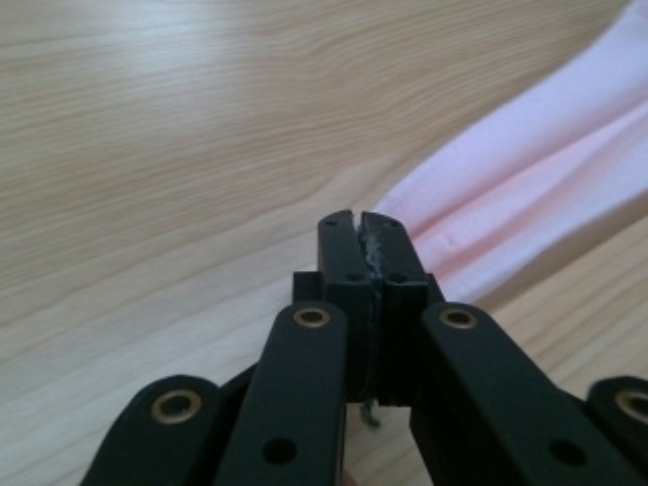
Tell me the distance from the viewpoint to the point at x=572, y=71. I need it in mm.
170
Now find how far the point at x=406, y=300 is from the point at x=57, y=55. I need it in mm.
132
Looking at this photo, is the point at x=406, y=300 or the point at x=604, y=310 farther from where the picture was taken?
point at x=604, y=310
Estimate, in the real 3D scene, the distance from the point at x=604, y=310 to the point at x=572, y=71. I need it in mm.
98
how far between the point at x=264, y=258 and the point at x=82, y=43
I need it in mm.
94
